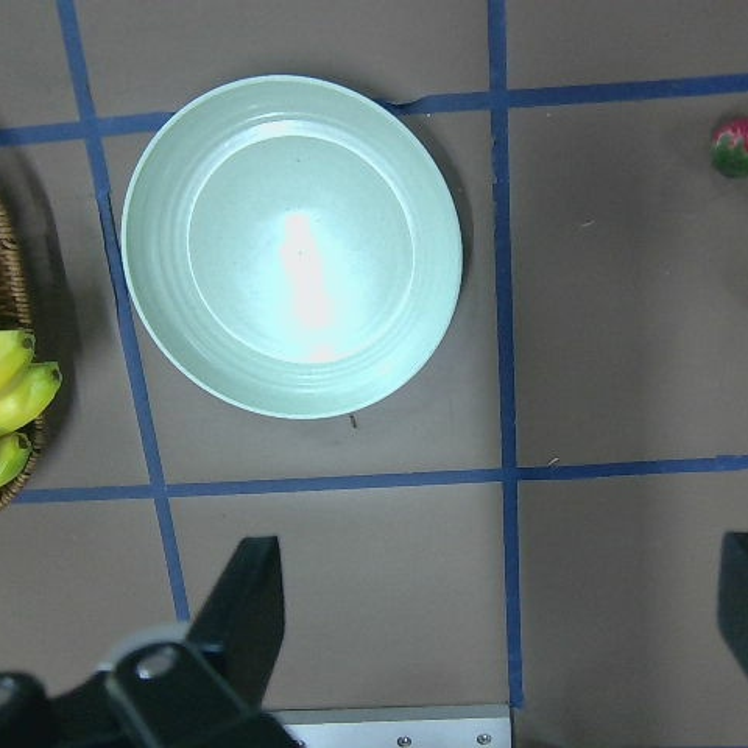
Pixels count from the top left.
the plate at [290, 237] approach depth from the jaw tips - 29.2 centimeters
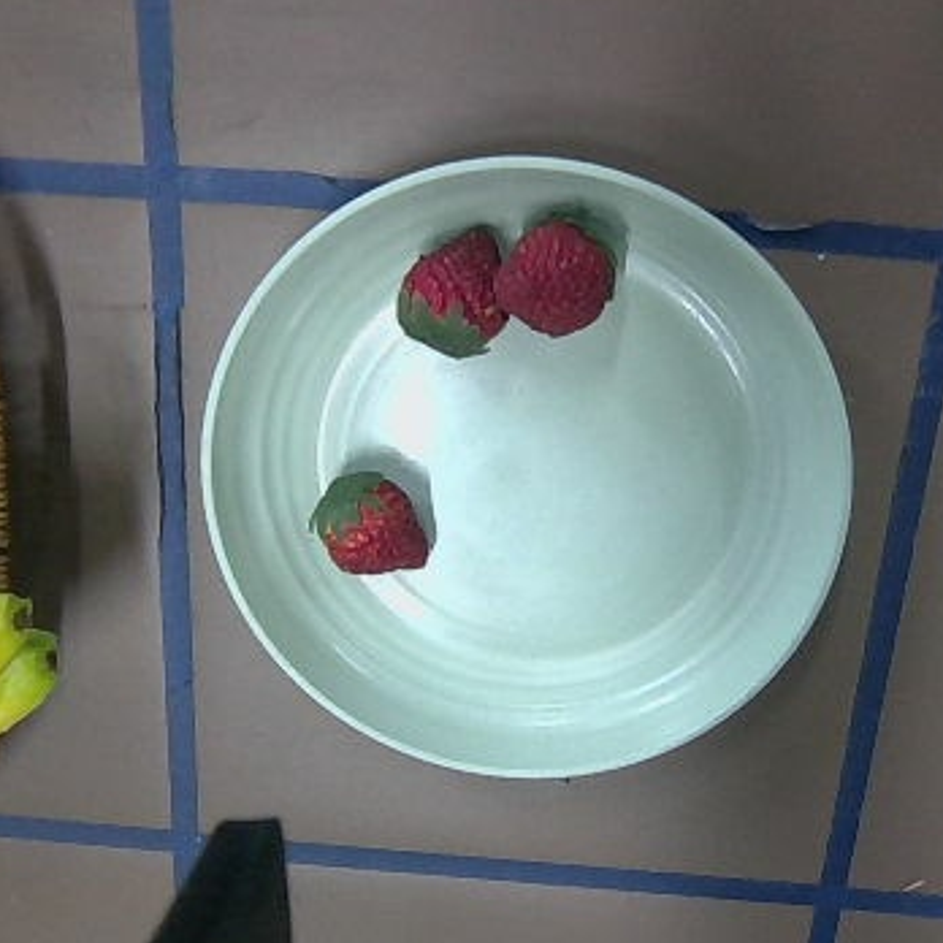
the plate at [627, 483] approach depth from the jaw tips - 24.8 centimeters
